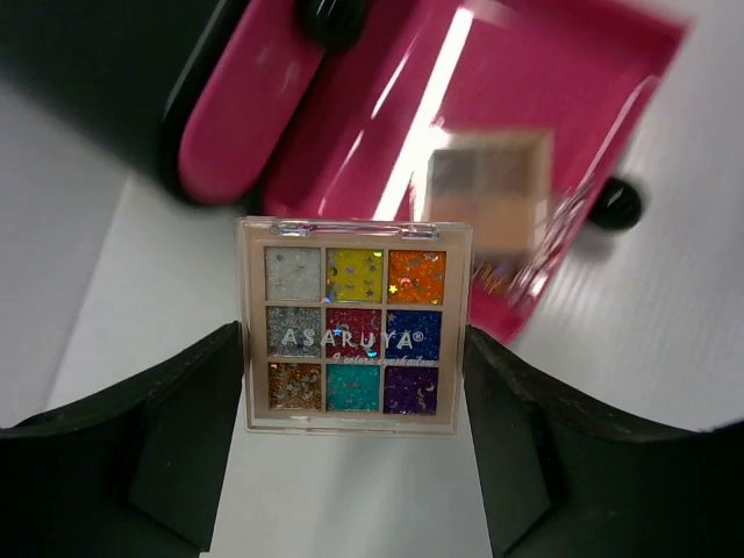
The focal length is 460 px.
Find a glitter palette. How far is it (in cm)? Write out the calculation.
Pixel: (355, 305)
Edge pixels: (245, 323), (463, 330)
Size in the image = sqrt((463 - 245)**2 + (330 - 323)**2) = 218 px
Physical size ~ 6.8 cm
Distance from the camera = focal length * physical size / size in the image = 460 * 6.8 / 218 = 14.3 cm
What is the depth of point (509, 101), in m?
0.249
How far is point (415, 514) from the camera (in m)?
0.299
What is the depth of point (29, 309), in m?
0.375
